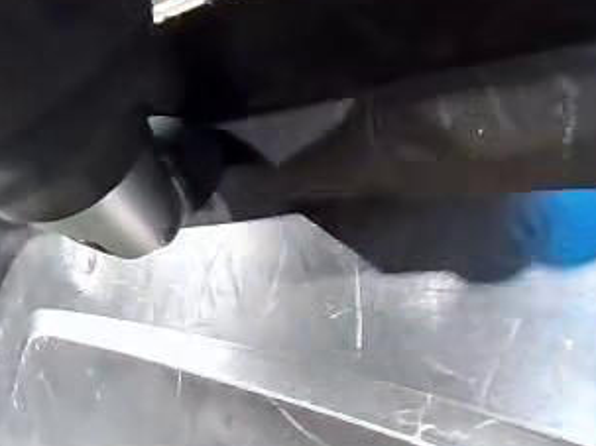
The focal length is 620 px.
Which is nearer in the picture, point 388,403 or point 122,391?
point 388,403

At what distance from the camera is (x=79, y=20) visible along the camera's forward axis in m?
0.066

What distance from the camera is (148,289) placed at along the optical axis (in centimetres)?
14.4

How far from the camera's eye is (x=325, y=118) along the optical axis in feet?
0.398

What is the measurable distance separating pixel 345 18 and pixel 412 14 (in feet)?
0.041

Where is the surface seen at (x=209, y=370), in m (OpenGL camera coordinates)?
(-0.017, -0.029, -0.123)

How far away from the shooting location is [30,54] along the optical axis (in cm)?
6.4

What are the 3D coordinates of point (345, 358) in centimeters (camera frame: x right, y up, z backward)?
(0.8, -2.3, -10.9)

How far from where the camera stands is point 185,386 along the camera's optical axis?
0.129 metres

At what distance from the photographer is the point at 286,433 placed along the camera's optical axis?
0.111m

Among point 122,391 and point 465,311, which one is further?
point 122,391

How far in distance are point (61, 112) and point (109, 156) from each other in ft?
0.042

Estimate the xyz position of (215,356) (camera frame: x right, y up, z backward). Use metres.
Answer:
(-0.016, -0.026, -0.124)

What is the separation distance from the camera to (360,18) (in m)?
0.105

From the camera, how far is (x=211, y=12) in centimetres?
11.1

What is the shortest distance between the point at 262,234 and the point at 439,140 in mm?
40

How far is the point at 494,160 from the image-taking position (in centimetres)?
9.9

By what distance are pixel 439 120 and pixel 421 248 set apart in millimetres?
23
